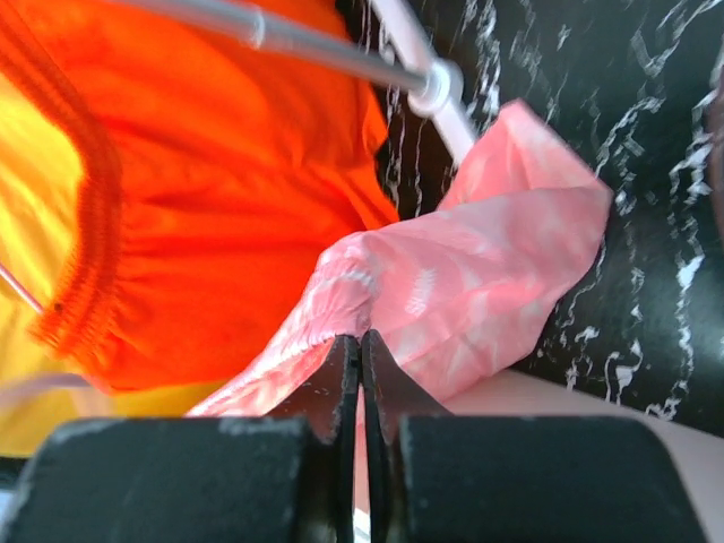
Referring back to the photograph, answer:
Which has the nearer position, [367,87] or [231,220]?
[231,220]

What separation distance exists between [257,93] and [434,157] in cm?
21.9

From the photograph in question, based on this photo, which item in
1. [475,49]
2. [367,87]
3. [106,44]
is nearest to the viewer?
[106,44]

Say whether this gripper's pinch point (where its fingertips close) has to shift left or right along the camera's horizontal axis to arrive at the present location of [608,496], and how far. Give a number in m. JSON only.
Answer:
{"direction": "right", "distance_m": 0.019}

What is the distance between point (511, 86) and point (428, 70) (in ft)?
0.30

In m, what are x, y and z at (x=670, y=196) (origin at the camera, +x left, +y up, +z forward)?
(-0.262, 0.069, 0.378)

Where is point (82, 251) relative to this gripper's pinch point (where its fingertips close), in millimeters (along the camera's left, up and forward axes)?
(202, 37, 165)

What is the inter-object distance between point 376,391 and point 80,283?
1.029 feet

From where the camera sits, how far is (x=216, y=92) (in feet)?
1.28

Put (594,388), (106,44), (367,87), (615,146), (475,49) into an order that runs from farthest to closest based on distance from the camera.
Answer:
(367,87) > (475,49) > (594,388) > (615,146) > (106,44)

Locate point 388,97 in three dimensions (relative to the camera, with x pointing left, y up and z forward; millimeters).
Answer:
(-28, 229, 566)

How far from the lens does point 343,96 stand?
54.0 centimetres

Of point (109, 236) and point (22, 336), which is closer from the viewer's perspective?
point (109, 236)

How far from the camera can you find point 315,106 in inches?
19.52

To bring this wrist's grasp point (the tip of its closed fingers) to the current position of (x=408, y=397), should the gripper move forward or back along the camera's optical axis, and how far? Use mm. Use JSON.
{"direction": "back", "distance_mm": 63}

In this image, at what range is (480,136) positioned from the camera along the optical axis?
481 millimetres

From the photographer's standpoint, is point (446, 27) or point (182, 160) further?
point (446, 27)

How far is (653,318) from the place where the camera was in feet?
1.30

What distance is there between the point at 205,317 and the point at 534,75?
39.7cm

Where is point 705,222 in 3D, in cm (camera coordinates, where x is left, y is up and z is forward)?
(-28.1, 4.5, 36.3)

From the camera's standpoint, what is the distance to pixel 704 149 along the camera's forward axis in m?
0.36

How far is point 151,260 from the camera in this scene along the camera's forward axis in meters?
0.36

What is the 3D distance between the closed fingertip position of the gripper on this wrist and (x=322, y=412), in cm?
7.1

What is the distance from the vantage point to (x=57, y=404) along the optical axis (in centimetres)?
44.9

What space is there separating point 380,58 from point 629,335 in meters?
0.35

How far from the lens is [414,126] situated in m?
0.54

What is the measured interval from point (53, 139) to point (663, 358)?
592 mm
